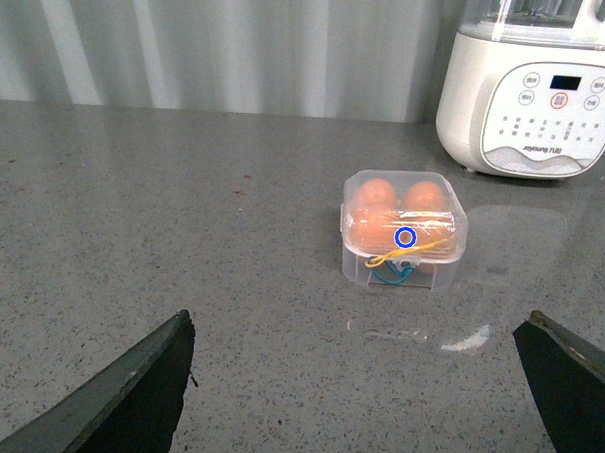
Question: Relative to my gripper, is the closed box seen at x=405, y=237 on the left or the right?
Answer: Right.

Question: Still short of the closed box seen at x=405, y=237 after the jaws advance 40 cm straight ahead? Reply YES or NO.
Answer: NO.

